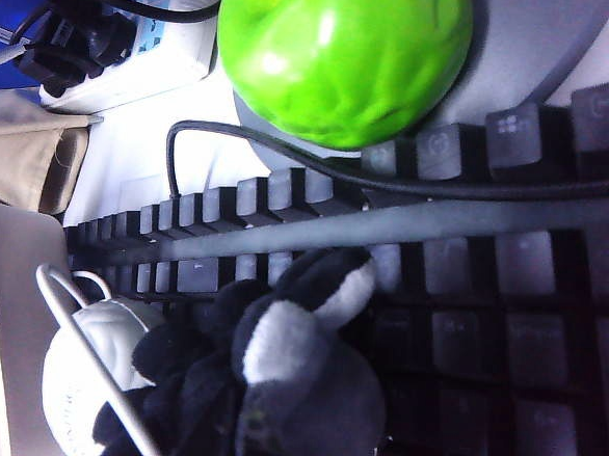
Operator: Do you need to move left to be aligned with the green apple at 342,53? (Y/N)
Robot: N.
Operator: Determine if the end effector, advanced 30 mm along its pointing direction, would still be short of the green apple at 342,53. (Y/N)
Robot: Y.
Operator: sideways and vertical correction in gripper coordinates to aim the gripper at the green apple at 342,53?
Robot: 23 mm right and 50 mm up.
